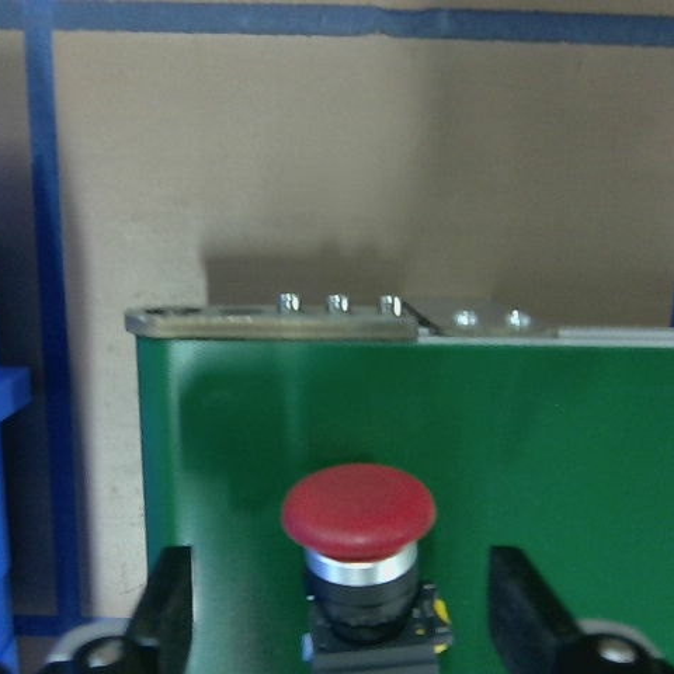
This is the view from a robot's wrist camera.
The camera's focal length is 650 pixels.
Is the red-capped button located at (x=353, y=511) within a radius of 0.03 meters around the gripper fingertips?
yes
